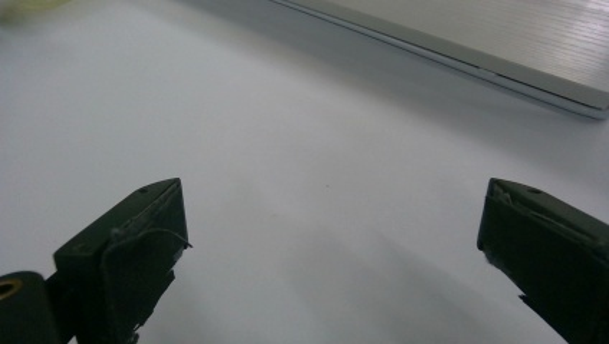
> Which one's further back, the spot at (214, 189) or the spot at (208, 280)?
spot at (214, 189)
> How far away does the spot at (157, 192) sit from the point where this was shot? Give it in cm. Digits only.
7.9
> I need to know: is the spot at (39, 267) nearer the camera than the spot at (556, 22) is? True or false?
true
> how far away is the spot at (351, 159) from the camera in this shot
Give it in cm. Digits only.
15.9
> I want to know how far the spot at (484, 60) is from the camera. Give it in cm. Digits only.
17.1
